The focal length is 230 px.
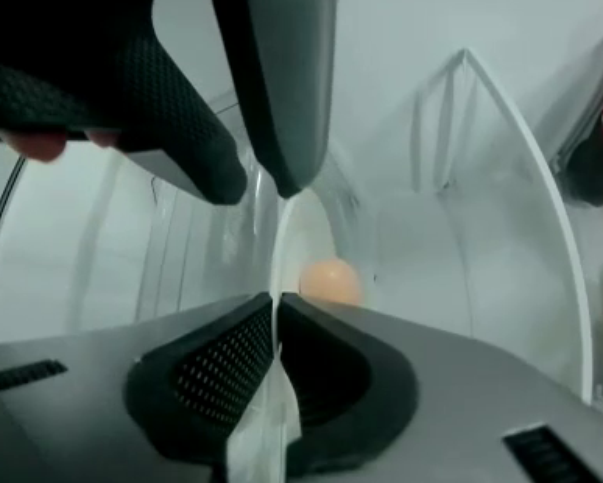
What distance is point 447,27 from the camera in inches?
4.59

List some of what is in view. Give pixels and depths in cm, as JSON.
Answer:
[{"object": "egg", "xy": [329, 281], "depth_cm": 15.3}]

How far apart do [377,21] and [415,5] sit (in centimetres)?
2.9

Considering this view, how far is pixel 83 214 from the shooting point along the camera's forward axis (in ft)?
0.491

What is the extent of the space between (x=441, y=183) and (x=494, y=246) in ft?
0.438

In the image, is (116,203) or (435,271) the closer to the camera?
(116,203)

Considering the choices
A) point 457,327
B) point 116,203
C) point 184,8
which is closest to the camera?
point 184,8

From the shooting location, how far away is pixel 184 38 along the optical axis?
11.9 cm

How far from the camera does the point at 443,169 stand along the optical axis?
31.1cm

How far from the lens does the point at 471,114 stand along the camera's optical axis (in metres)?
0.204

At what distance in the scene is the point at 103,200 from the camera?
0.544 feet

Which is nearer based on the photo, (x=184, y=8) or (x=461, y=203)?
(x=184, y=8)

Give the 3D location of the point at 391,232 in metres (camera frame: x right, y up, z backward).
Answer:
(0.157, 0.011, -0.405)

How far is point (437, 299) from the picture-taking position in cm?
35.6

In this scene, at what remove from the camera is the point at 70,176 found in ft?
0.451

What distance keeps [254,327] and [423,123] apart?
260 millimetres

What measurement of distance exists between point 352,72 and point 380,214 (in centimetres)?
28.6

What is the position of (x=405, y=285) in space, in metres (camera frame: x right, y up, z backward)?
(0.169, -0.076, -0.380)
